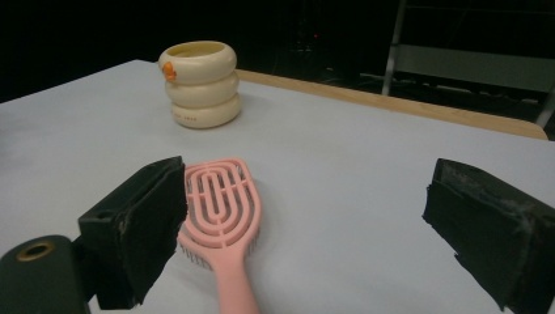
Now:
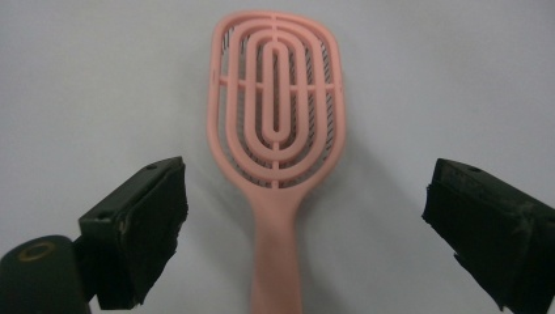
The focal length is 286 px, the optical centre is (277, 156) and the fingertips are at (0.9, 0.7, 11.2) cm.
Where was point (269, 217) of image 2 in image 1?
[225, 264]
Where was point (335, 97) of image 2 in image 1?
[248, 184]
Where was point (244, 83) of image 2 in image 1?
[191, 195]
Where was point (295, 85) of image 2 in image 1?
[223, 188]
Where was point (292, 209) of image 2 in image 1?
[240, 256]
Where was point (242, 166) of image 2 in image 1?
[200, 240]
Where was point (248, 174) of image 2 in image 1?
[204, 244]
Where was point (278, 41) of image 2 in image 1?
[210, 172]
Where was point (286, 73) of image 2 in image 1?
[217, 184]
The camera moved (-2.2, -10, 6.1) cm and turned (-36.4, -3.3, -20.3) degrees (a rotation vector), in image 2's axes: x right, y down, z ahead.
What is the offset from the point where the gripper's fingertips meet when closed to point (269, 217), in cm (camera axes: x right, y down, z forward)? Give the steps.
In image 1: (225, 264)
Lens distortion: small
Without the rotation = (225, 264) rotated by (36.4, 3.3, 20.3) degrees = (242, 58)
Parallax in y = 58 - 217 = -159 px
Pixels from centre = 58 - 156 = -98 px
Depth = (focal length * move down - pixels from centre * move ahead) / parallax = (286 * (-10) - (-98) * 6.1) / (-159) = (-2860 - (-597.8)) / (-159) = -2262.2 / (-159) = 14.2 cm
Right of the camera = (x - centre x) * depth / focal length = (269 - 277) * 14.2 / 286 = -0.4 cm
Down from the camera = (y - centre y) * depth / focal length = (217 - 156) * 14.2 / 286 = 3.0 cm
Offset = (right, down, depth) - fingertips = (-0.4, 3.0, 14.2) - (0.9, 0.7, 11.2) = (-1.3, 2.3, 3.0) cm
Between the fingers? no
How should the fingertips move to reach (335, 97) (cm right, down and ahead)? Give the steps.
In image 1: (248, 184)
Lens distortion: small
Without the rotation = (248, 184) rotated by (36.4, 3.3, 20.3) degrees = (289, -21)
Parallax in y = -21 - 97 = -118 px
Pixels from centre = -21 - 156 = -177 px
Depth = (focal length * move down - pixels from centre * move ahead) / parallax = (286 * (-10) - (-177) * 6.1) / (-118) = (-2860 - (-1079.7)) / (-118) = -1780.3 / (-118) = 15.1 cm
Right of the camera = (x - centre x) * depth / focal length = (335 - 277) * 15.1 / 286 = 3.1 cm
Down from the camera = (y - centre y) * depth / focal length = (97 - 156) * 15.1 / 286 = -3.1 cm
Offset = (right, down, depth) - fingertips = (3.1, -3.1, 15.1) - (0.9, 0.7, 11.2) = (2.2, -3.8, 3.9) cm
Between the fingers? no
